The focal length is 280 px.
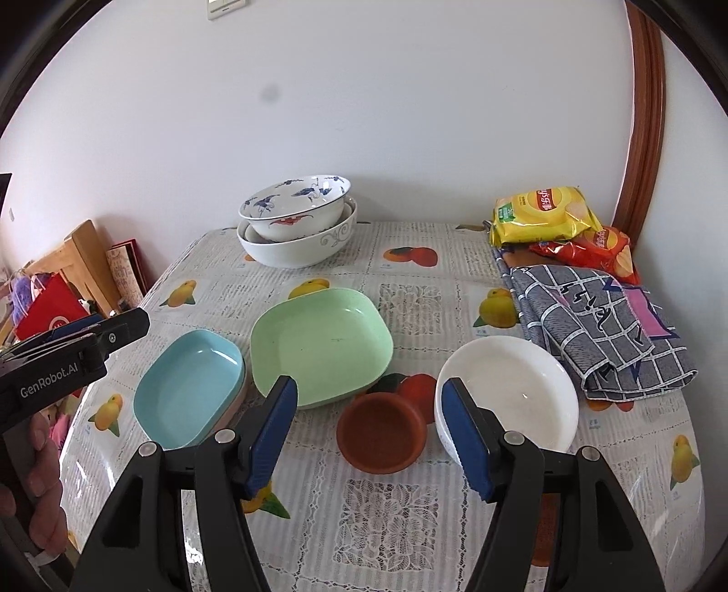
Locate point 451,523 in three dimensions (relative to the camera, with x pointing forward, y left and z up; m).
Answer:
(0.170, -0.065, -0.171)

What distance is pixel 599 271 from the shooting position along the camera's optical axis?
302 mm

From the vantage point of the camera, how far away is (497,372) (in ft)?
0.748

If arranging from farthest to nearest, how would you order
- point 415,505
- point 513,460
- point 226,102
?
point 226,102, point 415,505, point 513,460

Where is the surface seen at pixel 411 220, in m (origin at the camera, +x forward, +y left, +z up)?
(0.521, -0.080, 0.175)

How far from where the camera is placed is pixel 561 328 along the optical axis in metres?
0.232

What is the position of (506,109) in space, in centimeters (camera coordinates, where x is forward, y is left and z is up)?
(35.6, -24.1, 35.5)

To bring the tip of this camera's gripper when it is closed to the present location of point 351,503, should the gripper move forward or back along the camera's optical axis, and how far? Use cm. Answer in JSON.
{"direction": "forward", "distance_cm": 6.1}

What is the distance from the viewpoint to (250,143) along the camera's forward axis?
444 millimetres

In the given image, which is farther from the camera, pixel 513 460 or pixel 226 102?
pixel 226 102

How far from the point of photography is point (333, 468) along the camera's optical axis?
21.4 centimetres

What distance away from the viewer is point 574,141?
0.359m

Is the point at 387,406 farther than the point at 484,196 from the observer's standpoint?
No

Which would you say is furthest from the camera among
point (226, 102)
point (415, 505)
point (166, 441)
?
point (226, 102)

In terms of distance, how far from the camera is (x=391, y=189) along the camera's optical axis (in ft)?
1.608

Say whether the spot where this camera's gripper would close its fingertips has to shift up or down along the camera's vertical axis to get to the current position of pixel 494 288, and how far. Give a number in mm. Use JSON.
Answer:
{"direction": "up", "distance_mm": 68}

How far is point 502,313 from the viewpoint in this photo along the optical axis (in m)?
0.327

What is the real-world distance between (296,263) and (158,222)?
52.1cm

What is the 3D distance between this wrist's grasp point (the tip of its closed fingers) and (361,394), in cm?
14.5

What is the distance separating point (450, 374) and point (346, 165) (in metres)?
0.423

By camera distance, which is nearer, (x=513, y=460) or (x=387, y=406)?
(x=513, y=460)

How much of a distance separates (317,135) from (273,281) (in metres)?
0.280

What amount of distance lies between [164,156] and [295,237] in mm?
466

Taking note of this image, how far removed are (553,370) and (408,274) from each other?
0.776 ft

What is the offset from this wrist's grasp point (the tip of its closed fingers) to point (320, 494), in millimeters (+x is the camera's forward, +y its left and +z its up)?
(68, 43, -118)

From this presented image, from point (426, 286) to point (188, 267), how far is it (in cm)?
44.6

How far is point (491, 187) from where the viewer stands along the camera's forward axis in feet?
1.505
